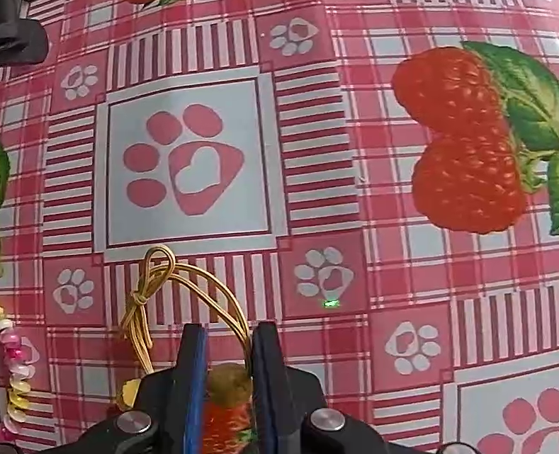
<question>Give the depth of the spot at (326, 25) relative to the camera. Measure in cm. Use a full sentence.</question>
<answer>The spot at (326, 25) appears at a camera distance of 16.5 centimetres.</answer>
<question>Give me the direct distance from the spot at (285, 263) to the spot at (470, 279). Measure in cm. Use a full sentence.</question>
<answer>In the real scene, the spot at (285, 263) and the spot at (470, 279) are separated by 6.7 centimetres, point to point.</answer>
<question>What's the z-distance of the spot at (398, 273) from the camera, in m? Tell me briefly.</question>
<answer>The spot at (398, 273) sits 0.148 metres from the camera.</answer>
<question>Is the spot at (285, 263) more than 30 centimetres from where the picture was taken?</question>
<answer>no</answer>
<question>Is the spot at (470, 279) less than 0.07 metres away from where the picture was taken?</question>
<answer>no</answer>
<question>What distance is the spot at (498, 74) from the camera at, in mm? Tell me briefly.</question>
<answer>The spot at (498, 74) is at a depth of 157 millimetres.</answer>
